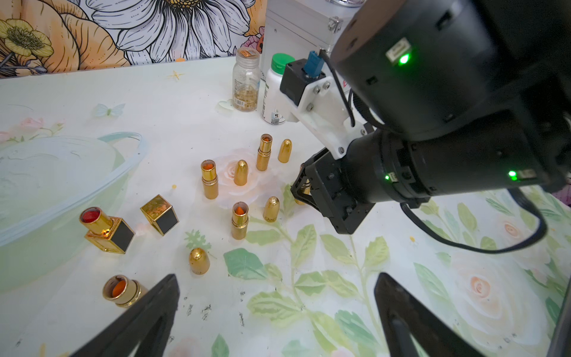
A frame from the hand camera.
**Question:** So is the green lid closer to the fingertips, or the gold lipstick seen at x=110, y=234?
**Answer:** The gold lipstick

**Question:** So is the gold cap seen at x=199, y=259 closer to the fingertips, or the lipstick tube seen at x=209, y=166?
**Answer:** The gold cap

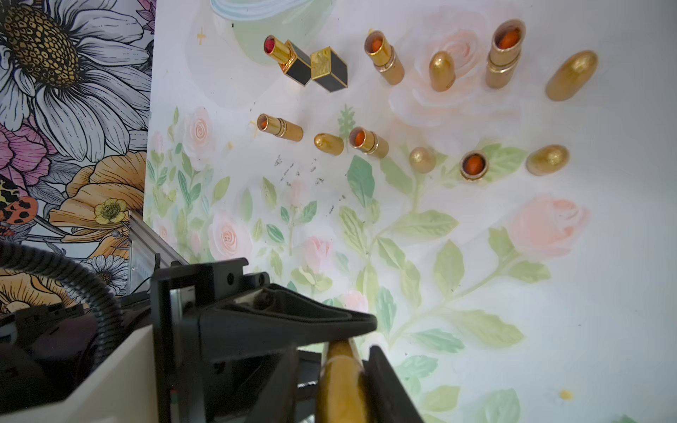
**Question:** So is the round gold lipstick tube seen at x=374, y=146 closer to the fingertips, or the gold bullet-shaped cap seen at x=574, y=74?
**Answer:** The round gold lipstick tube

